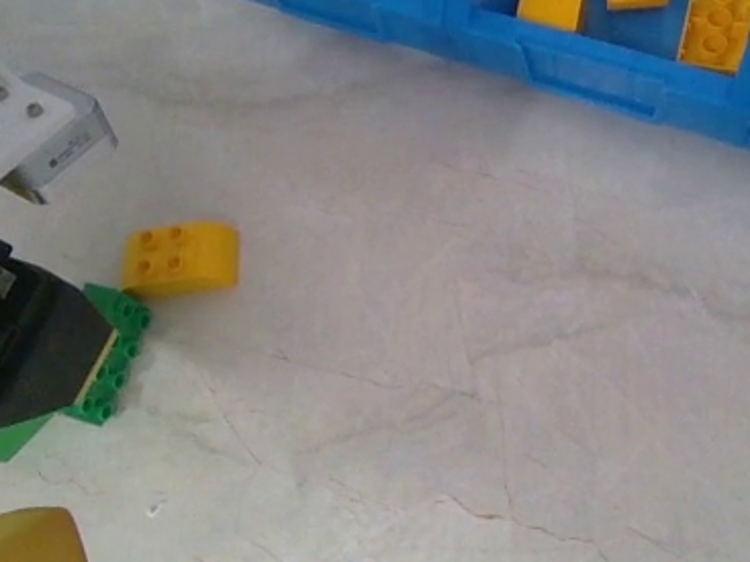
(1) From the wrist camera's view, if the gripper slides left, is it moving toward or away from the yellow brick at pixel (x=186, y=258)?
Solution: Toward.
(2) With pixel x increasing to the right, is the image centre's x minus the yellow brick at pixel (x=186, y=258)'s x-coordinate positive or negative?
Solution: Positive.
